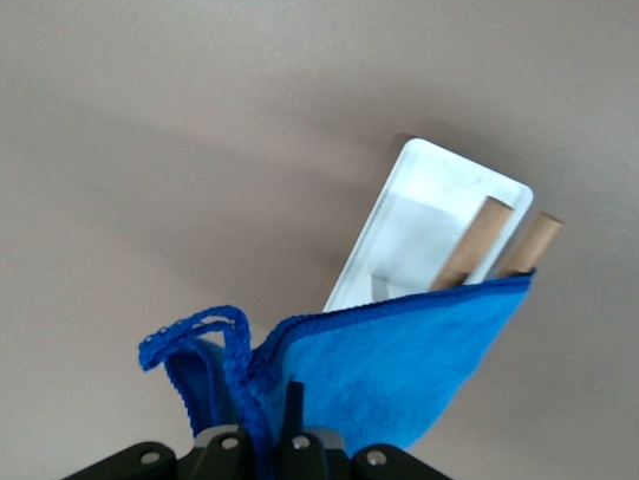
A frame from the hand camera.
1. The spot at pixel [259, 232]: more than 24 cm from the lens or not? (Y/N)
Y
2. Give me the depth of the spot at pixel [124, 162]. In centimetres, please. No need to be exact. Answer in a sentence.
I'd estimate 38 cm.
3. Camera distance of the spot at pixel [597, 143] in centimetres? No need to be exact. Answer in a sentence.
It's roughly 35 cm from the lens.
